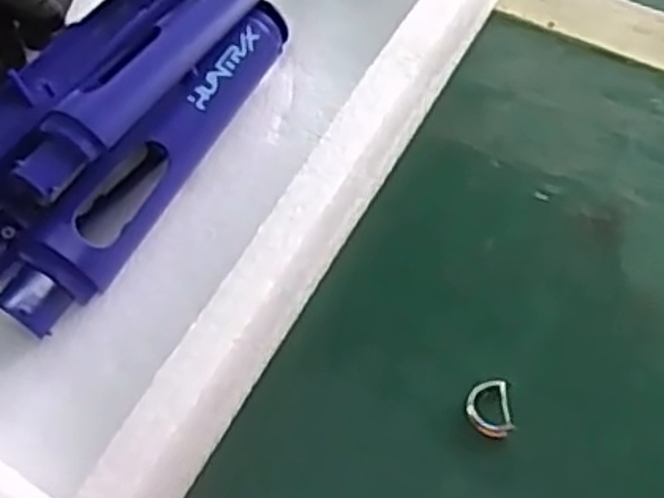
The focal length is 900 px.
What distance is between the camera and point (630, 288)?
389 millimetres

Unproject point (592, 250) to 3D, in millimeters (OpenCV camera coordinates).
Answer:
(114, 0, 399)

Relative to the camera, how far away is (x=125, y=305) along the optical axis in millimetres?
374

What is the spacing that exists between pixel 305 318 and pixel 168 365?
0.074m

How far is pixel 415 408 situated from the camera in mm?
366

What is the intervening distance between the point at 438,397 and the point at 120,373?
0.128 meters

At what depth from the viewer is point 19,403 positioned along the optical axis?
35.4cm

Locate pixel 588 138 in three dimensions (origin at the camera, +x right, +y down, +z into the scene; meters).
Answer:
(0.123, -0.054, 0.431)

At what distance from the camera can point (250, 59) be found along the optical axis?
402 mm

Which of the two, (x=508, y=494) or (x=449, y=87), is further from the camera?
(x=449, y=87)

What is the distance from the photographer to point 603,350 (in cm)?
37.5

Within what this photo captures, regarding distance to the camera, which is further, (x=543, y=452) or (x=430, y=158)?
(x=430, y=158)

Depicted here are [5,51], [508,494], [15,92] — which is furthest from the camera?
[5,51]

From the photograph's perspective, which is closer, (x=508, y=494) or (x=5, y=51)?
(x=508, y=494)

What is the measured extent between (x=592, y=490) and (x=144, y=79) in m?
0.241

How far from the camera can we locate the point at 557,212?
0.410 metres

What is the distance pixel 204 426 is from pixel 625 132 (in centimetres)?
24.4

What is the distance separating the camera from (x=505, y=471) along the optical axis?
0.354 meters

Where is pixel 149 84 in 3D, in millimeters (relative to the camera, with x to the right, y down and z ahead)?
(-77, -69, 371)

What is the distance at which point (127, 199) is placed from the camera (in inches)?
15.10

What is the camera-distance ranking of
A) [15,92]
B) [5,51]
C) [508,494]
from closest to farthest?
1. [508,494]
2. [15,92]
3. [5,51]

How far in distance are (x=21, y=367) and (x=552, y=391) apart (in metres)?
0.212

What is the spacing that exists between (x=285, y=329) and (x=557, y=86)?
189 millimetres
